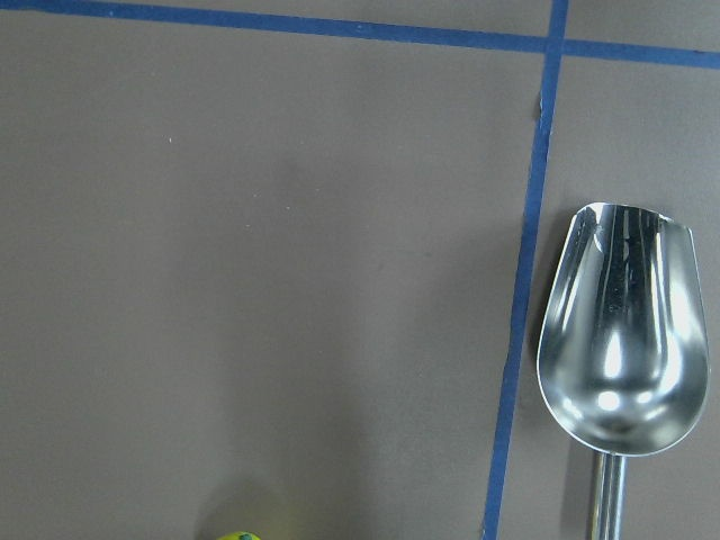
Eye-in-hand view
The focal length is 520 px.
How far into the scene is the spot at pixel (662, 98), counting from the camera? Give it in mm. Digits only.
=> 322
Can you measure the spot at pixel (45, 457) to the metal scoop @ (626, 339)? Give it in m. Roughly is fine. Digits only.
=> 0.40
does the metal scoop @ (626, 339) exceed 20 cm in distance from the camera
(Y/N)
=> Y.
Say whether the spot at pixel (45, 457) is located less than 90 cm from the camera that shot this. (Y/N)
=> Y.
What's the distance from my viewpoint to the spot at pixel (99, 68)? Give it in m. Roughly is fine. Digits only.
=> 0.34
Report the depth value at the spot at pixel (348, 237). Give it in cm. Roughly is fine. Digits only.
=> 34
